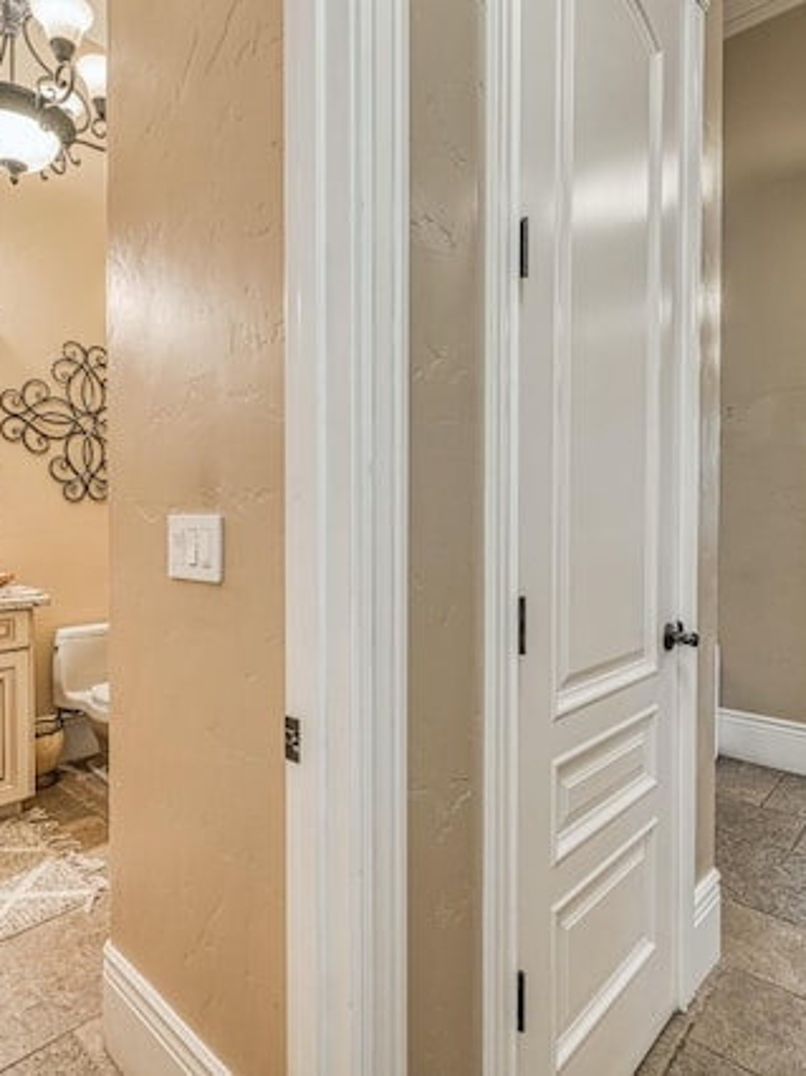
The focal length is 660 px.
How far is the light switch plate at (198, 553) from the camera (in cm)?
117.9
